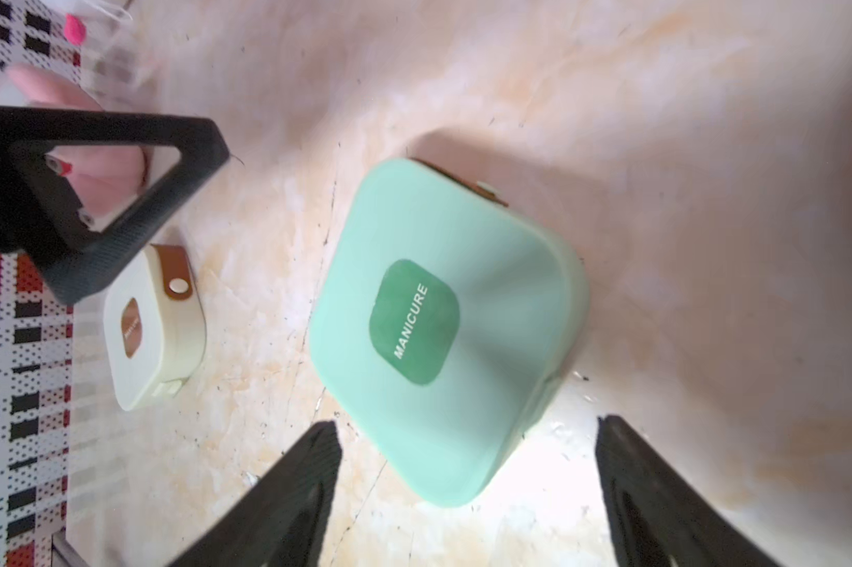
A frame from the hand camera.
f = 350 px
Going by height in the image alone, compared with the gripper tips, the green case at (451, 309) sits higher.
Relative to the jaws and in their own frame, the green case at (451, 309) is 0cm left, 2cm up and 4cm forward.
